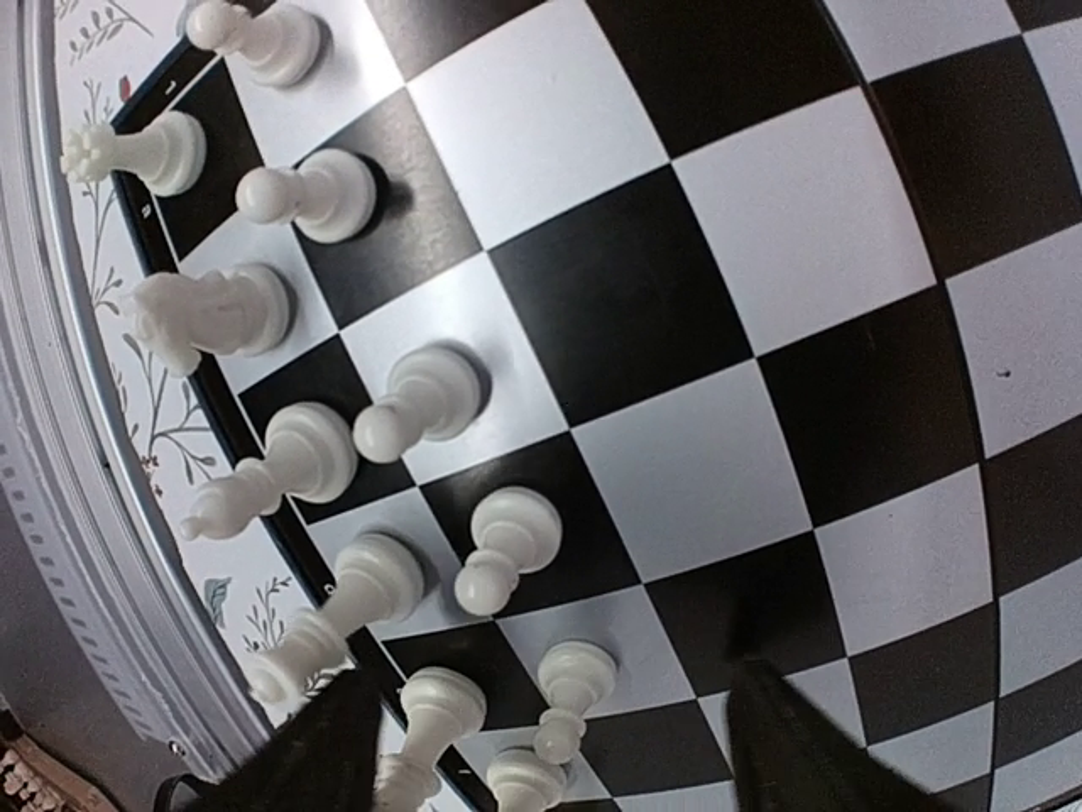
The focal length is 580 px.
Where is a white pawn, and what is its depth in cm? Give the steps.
Location: (516, 528)
Edge pixels: (475, 545), (549, 564)
Apparent span = √((549 - 475)² + (564 - 545)²) = 76 px
Physical span ≈ 1.3 cm
Distance = focal length × physical span / apparent span = 580 × 1.3 / 76 = 9.9 cm
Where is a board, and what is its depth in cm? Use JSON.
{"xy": [749, 252], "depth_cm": 7.8}
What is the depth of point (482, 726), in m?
0.121
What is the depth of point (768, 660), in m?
0.098
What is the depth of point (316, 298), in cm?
9.8
